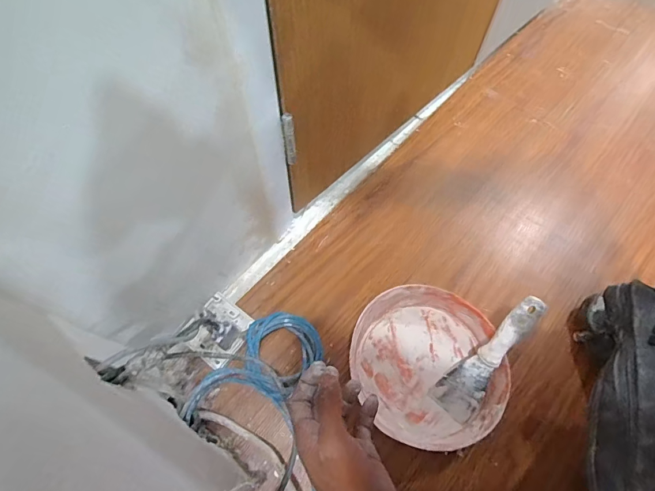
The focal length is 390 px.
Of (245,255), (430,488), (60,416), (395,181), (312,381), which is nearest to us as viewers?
(60,416)

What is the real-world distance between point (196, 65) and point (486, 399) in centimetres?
52.6

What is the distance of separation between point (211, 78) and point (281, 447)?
0.46m

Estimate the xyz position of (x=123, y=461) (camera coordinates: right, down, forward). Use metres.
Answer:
(-0.126, 0.134, 0.244)

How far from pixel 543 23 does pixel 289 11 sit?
77.3 centimetres

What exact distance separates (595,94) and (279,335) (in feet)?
2.60

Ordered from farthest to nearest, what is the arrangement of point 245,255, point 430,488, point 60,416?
1. point 245,255
2. point 430,488
3. point 60,416

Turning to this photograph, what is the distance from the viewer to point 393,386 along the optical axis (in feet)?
1.82

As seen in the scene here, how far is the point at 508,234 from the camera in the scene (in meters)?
0.67

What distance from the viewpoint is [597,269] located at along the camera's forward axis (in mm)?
629

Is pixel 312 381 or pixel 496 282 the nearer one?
pixel 312 381

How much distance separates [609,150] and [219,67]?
75.2 centimetres

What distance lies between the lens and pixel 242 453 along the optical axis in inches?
20.49

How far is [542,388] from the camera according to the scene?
1.834ft

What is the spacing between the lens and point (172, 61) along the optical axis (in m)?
0.31

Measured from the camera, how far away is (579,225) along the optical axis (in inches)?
26.46

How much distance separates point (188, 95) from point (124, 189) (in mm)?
102

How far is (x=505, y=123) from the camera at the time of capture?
77.0 cm

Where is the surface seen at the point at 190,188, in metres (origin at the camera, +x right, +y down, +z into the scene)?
(-0.145, -0.060, 0.419)

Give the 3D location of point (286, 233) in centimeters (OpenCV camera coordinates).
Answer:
(-7.0, -2.0, 66.7)

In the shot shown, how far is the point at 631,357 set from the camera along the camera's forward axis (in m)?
0.29
